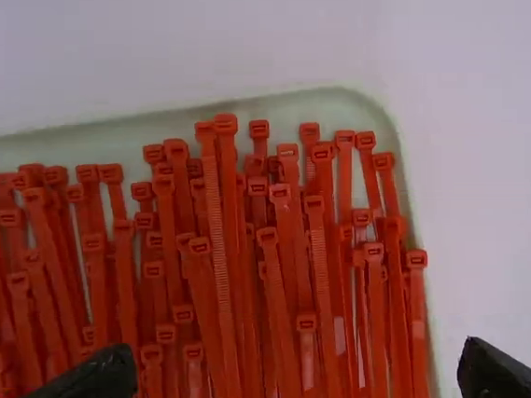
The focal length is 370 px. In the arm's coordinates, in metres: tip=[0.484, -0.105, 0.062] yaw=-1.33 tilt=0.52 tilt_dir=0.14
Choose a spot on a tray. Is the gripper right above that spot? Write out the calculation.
Tray: at (362, 100)
Going straight down, the gripper lands at: (289, 311)
Gap right in the picture ≈ 0.035 m
Gap up in the picture ≈ 0.100 m
Picture right, in the arm's axes = (cos(yaw), sin(yaw)) = (cos(-1.33), sin(-1.33)) = (0.238, -0.971)
Picture up, in the arm's axes = (-sin(yaw), cos(yaw)) = (0.971, 0.238)
Move = gap right * picture right + gap up * picture up = 0.035 * (0.238, -0.971) + 0.100 * (0.971, 0.238) = (0.105, -0.010) m
Goal = tip + move = (0.484, -0.105) + (0.105, -0.010) = (0.589, -0.115) m
Length of the move = sqrt(0.105^2 + (-0.010)^2) = 0.105 m
Lined up (within 0.02 m)? 0.105 >= 0.02, so no
